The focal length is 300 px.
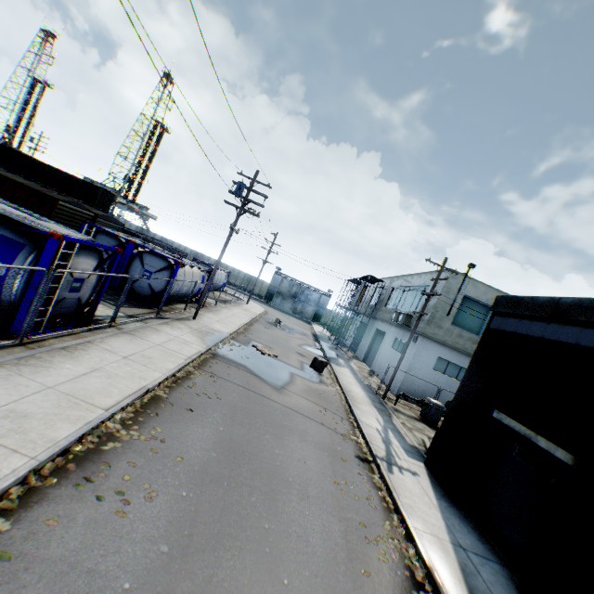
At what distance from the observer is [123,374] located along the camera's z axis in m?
8.53

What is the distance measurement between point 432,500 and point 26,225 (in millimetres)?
14430

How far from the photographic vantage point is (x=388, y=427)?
14117 mm

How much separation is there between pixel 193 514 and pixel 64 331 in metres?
7.07

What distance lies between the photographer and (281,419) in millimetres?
10500

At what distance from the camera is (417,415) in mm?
18969

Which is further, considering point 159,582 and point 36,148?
point 36,148

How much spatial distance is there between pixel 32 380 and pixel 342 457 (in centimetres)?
871

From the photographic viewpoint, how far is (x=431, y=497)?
925 centimetres

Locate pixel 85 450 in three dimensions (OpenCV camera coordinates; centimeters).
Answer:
(-402, 292, 565)

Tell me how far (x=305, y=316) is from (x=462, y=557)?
161 ft

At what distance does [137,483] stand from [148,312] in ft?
38.2

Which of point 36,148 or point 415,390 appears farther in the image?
point 36,148

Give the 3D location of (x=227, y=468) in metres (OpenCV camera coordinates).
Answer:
(-1.60, 3.96, 6.87)

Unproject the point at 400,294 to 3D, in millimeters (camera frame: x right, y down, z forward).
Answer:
(10192, -229, 29250)

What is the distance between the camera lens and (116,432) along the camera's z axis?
6445 millimetres

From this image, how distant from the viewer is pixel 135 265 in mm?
17172

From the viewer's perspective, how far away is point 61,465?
16.9 ft

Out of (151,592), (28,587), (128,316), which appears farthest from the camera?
(128,316)

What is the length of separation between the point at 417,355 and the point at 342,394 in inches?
303

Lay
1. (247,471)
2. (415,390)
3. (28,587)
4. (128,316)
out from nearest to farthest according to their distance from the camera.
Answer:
1. (28,587)
2. (247,471)
3. (128,316)
4. (415,390)

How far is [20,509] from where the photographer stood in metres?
4.20

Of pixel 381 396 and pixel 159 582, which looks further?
pixel 381 396
